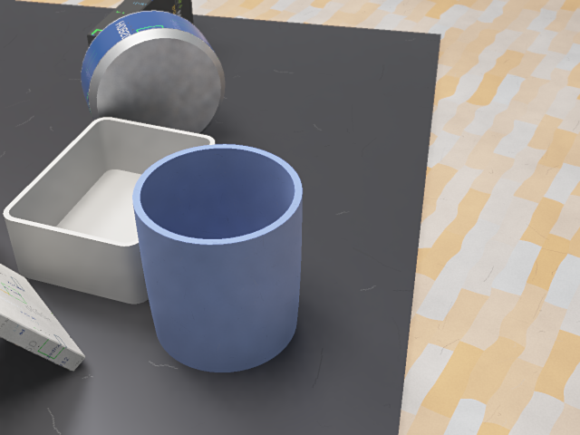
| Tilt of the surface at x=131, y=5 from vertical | 90° |
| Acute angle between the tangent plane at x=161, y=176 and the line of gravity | 0° |
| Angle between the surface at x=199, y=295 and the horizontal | 89° |
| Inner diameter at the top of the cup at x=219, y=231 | 6.8 cm |
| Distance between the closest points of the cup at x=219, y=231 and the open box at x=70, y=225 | 0.6 cm |
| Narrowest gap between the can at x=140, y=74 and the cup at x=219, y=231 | 11.7 cm |
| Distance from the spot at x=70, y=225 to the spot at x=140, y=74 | 9.8 cm |
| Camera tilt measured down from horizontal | 38° |
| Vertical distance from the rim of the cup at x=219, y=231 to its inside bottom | 7.1 cm |
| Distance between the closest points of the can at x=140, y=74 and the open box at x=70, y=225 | 0.5 cm |
